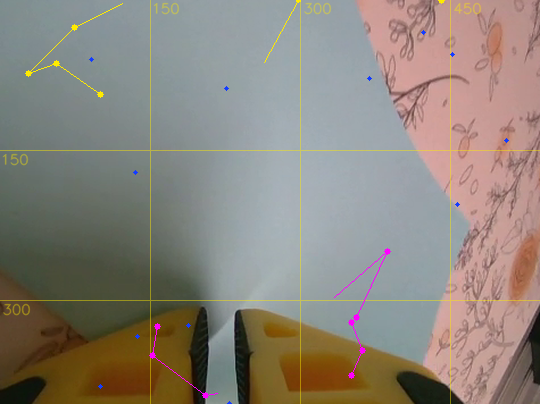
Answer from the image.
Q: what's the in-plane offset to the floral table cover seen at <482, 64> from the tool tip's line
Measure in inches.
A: 3.8 inches right; 1.4 inches up
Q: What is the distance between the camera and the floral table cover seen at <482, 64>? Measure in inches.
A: about 6.4 inches
